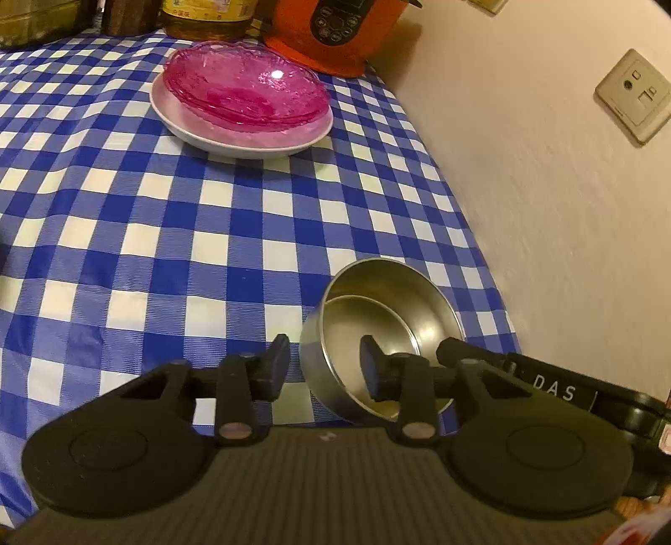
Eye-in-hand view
Q: Depth of point [273, 196] from the viewer? Use centimetres.
A: 27.7 centimeters
Q: How far do you reckon point [149, 128] is from point [486, 268]? Use centimetres.
A: 41.8 centimeters
Q: From where this photo was taken, how far away is point [144, 313]? Use centimetres.
A: 17.9 centimeters
Q: Point [273, 196] and point [88, 88]: distance? Use centimetres.
A: 30.8 centimeters
Q: Compared with point [486, 268], is point [343, 281] closer to the camera? Return a boolean.
A: true
